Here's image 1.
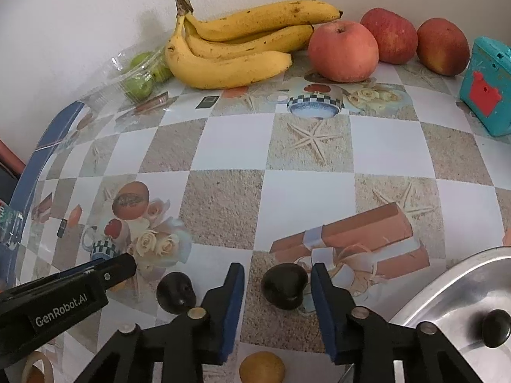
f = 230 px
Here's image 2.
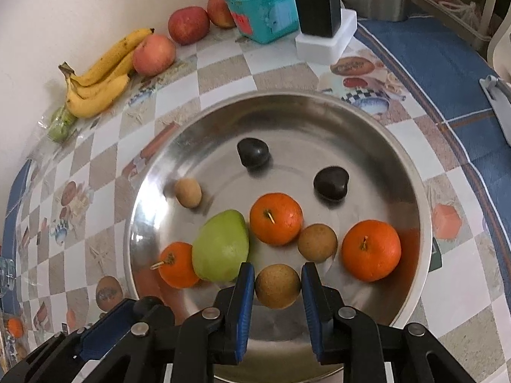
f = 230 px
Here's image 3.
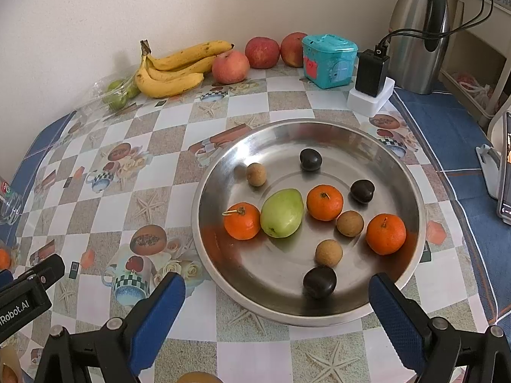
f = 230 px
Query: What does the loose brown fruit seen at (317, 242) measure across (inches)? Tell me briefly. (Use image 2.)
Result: 1.1 inches or so.
